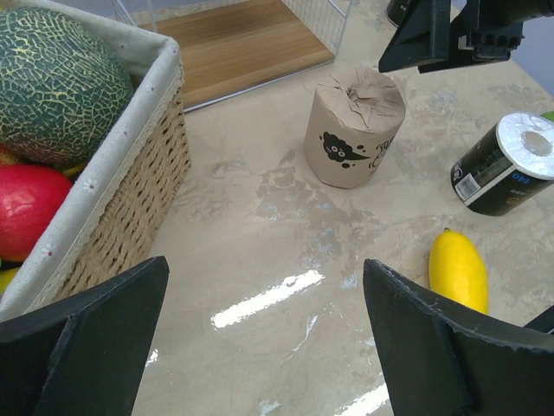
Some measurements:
the tan printed roll left/right of gripper: right
the wicker fruit basket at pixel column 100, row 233 left/right of gripper: left
tool tip to the tan printed roll along axis: 9.9 in
forward TCP travel left to the wicker fruit basket: 3.1 in
